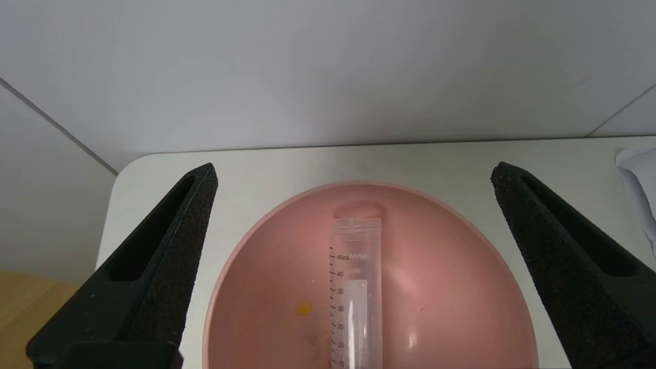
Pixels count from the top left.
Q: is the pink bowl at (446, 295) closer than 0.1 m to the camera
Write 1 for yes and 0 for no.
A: 0
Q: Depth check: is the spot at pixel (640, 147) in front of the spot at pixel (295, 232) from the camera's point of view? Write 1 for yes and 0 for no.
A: 0
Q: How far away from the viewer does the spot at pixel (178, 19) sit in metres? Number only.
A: 0.161
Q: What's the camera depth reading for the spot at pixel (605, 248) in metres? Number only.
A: 0.080
